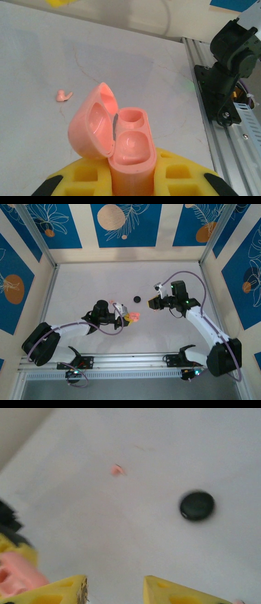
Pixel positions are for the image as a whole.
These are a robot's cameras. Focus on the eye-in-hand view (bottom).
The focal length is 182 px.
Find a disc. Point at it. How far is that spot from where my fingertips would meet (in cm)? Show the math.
Where the fingertips would meet: pixel (115, 583), depth ≈ 9.4 cm
Disc: pixel (196, 505), depth ≈ 26.2 cm
Forward = object depth - fingertip depth = 26.2 - 9.4 = 16.8 cm
Right of the fingertips ≈ 12.1 cm
Down from the fingertips ≈ -5.3 cm
Total distance = √(forward² + right² + down²) = √(16.8² + 12.1² + (-5.3)²) = 21.4 cm
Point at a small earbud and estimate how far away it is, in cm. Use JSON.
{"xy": [116, 470], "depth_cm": 37.1}
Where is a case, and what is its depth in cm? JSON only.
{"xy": [12, 576], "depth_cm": 16.9}
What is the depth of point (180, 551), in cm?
26.3
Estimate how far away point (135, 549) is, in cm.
29.5
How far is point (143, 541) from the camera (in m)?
0.294
